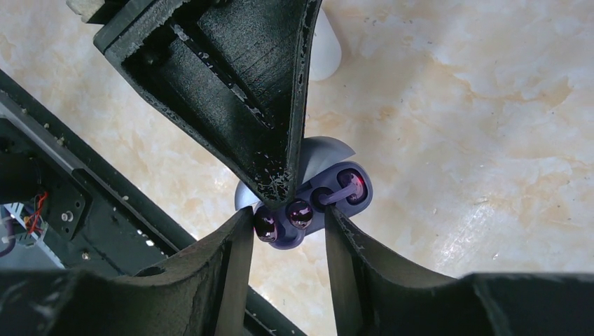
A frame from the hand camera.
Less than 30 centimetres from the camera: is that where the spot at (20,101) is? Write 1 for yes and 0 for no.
0

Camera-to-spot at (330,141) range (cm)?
13.2

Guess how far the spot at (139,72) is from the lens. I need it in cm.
9.6

